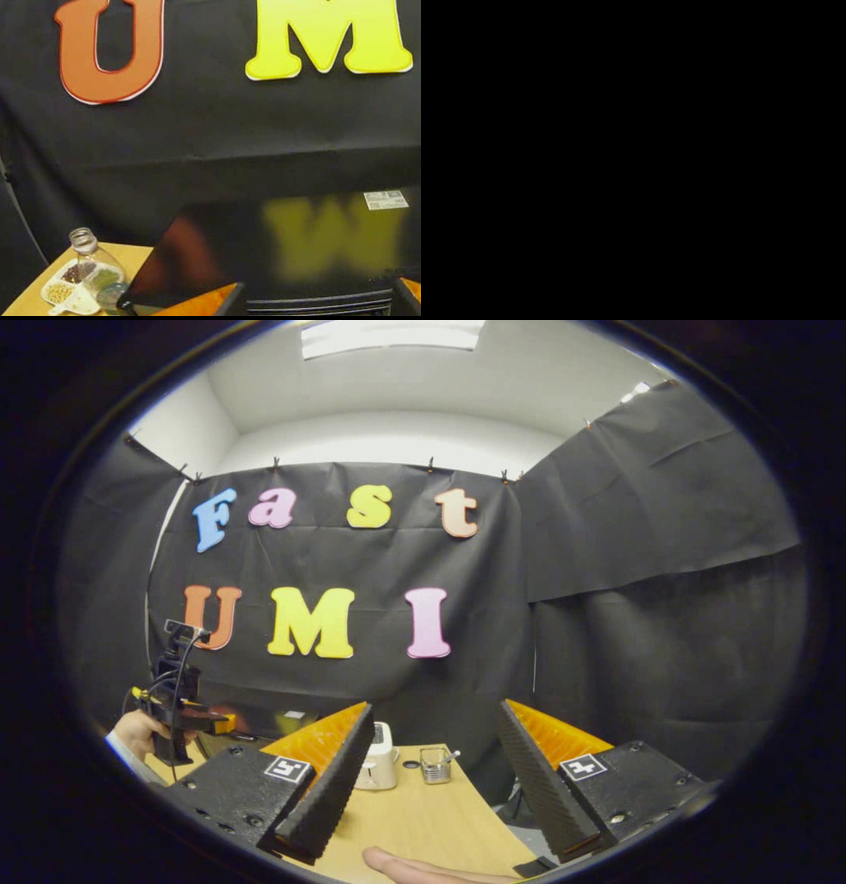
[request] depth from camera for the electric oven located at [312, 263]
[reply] 229 millimeters
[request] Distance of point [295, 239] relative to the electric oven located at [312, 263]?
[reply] 41 millimeters
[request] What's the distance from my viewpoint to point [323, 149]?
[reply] 574 millimeters
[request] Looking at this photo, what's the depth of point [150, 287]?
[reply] 237 millimeters
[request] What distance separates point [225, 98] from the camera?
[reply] 596 millimeters
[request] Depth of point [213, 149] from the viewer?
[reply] 629 millimeters
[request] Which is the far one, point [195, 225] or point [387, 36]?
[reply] Point [387, 36]
